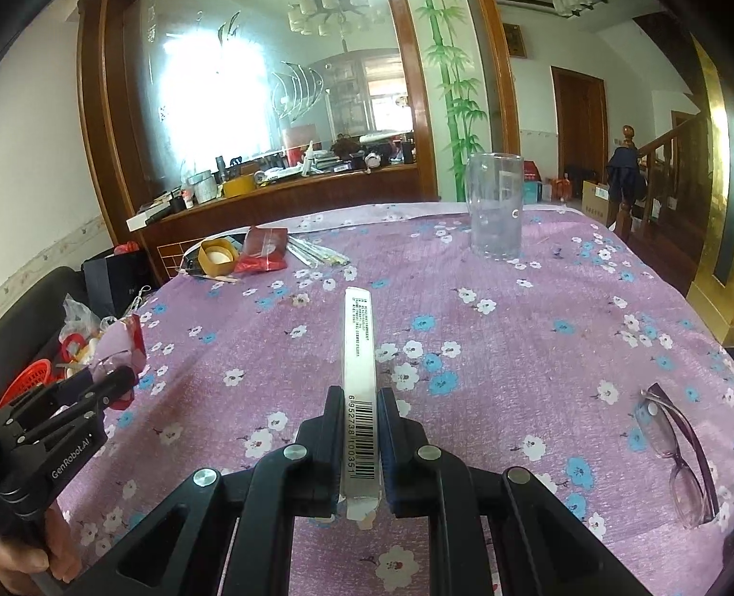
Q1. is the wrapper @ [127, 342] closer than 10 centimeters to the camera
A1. no

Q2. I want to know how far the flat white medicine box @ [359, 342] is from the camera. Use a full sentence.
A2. Seen from the camera, the flat white medicine box @ [359, 342] lies at a depth of 13.1 centimeters.

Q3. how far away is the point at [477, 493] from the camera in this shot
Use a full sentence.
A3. Measured from the camera, the point at [477, 493] is 5.8 centimeters away.

